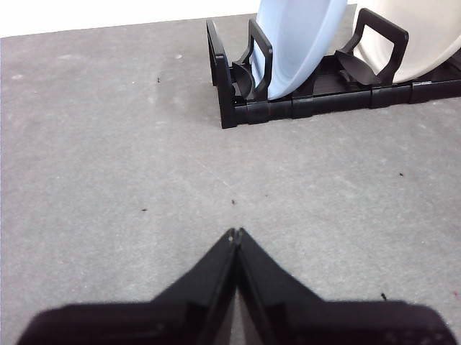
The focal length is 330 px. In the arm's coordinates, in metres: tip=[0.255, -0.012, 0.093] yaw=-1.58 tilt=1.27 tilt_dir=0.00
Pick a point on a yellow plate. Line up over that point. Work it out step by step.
Yellow plate: pixel (425, 37)
Going straight down, the gripper lands at: (243, 340)
Offset right in the picture ≈ 0.207 m
Offset up in the picture ≈ 0.283 m
Picture right, in the arm's axes = (cos(yaw), sin(yaw)) = (cos(-1.58), sin(-1.58)) = (-0.009, -1.000)
Picture up, in the arm's axes = (-sin(yaw), cos(yaw)) = (1.000, -0.009)
Move = offset right * picture right + offset up * picture up = 0.207 * (-0.009, -1.000) + 0.283 * (1.000, -0.009) = (0.281, -0.210) m
New position = tip + move = (0.255, -0.012) + (0.281, -0.210) = (0.536, -0.222) m
Distance to move = sqrt(0.281^2 + (-0.210)^2) = 0.351 m
Lined up to begin with (within 0.02 m)? 0.351 >= 0.02, so no
